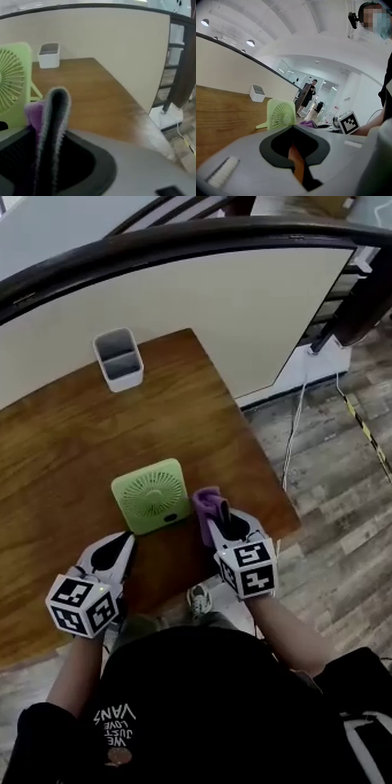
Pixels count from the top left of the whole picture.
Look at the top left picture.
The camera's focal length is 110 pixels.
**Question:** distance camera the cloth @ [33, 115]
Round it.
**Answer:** The cloth @ [33, 115] is at a depth of 9cm.

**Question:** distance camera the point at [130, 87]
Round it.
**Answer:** The point at [130, 87] is at a depth of 75cm.

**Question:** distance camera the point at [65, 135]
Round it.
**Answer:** The point at [65, 135] is at a depth of 9cm.

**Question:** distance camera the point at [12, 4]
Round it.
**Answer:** The point at [12, 4] is at a depth of 272cm.

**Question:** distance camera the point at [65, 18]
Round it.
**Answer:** The point at [65, 18] is at a depth of 41cm.

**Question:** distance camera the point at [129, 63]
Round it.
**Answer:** The point at [129, 63] is at a depth of 65cm.

